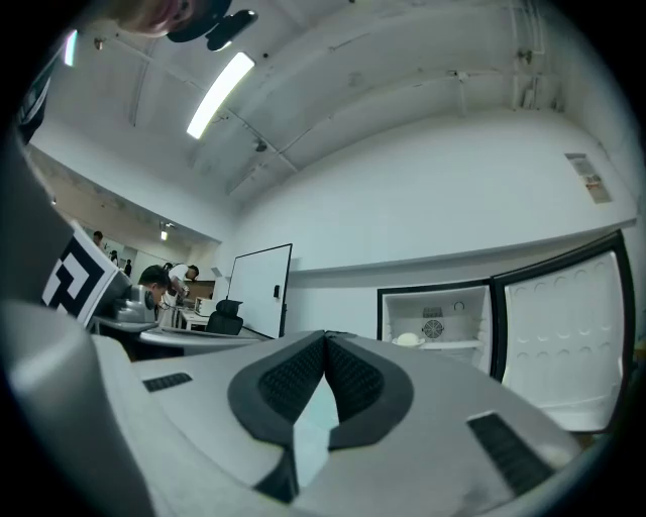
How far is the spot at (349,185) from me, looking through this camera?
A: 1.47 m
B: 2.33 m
A: 1.47 m

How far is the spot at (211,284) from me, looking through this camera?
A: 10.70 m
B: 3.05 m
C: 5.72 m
B: 3.05 m

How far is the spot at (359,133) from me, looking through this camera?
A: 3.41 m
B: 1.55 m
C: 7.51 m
B: 1.55 m

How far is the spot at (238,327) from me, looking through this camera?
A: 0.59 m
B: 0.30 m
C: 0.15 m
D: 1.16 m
D: 1.16 m

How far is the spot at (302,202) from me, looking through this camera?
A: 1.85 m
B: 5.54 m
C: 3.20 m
A: 1.85 m

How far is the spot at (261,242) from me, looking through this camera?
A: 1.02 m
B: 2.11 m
B: 2.11 m

